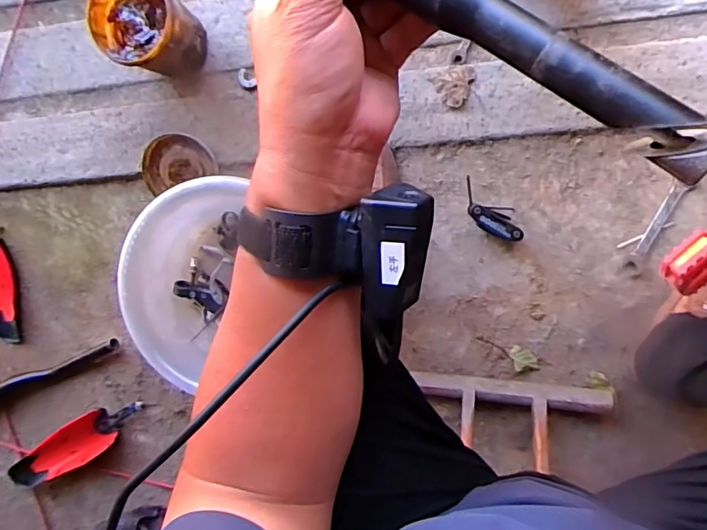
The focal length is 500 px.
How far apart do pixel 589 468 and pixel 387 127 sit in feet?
2.527

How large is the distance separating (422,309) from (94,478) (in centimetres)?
77.1

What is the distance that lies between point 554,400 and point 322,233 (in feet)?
2.198

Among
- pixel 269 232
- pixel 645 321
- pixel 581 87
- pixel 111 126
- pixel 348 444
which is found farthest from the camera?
pixel 111 126

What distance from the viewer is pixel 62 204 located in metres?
1.007

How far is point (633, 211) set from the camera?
0.772 m

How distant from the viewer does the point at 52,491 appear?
105.7 centimetres

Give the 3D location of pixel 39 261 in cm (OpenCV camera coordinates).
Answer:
(-66.5, -0.8, 107.3)

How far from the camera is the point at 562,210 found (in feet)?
2.598

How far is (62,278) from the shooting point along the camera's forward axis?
1078 millimetres

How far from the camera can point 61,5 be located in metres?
0.899

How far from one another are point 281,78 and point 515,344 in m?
0.702

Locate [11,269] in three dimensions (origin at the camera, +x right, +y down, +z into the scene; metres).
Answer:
(-0.723, 0.010, 1.072)

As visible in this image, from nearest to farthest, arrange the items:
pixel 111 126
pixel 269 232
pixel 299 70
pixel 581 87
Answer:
pixel 581 87, pixel 299 70, pixel 269 232, pixel 111 126

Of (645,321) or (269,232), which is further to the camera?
(645,321)

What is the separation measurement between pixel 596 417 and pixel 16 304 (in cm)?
116.2

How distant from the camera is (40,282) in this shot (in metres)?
1.086

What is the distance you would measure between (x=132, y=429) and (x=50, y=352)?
24.2 centimetres

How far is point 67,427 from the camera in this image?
1.012 metres

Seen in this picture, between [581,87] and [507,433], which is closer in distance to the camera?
[581,87]

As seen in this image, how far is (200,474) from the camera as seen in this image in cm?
30.2

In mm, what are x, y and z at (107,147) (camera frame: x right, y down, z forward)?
(-459, -219, 944)

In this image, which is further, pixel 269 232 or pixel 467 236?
pixel 467 236
